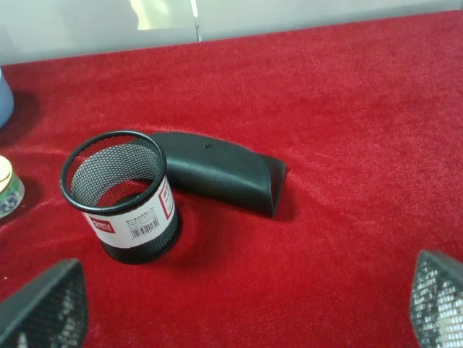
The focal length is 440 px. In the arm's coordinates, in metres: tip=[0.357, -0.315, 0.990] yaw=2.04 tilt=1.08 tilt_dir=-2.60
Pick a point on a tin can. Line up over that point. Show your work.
Tin can: pixel (11, 188)
Spot straight below the gripper: below the image
Gap right in the image ≈ -0.254 m
Gap up in the image ≈ 0.232 m
Image right, in the arm's axes = (cos(yaw), sin(yaw)) = (cos(2.04), sin(2.04)) = (-0.452, 0.892)
Image up, in the arm's axes = (-sin(yaw), cos(yaw)) = (-0.892, -0.452)
Move = gap right · image right + gap up · image up = -0.254 · (-0.452, 0.892) + 0.232 · (-0.892, -0.452) = (-0.092, -0.331) m
Goal = tip + move = (0.357, -0.315) + (-0.092, -0.331) = (0.265, -0.646) m
Length of the move = √((-0.092)² + (-0.331)²) = 0.344 m
Already lined up (within 0.02 m)? 0.344 ≥ 0.02, so no
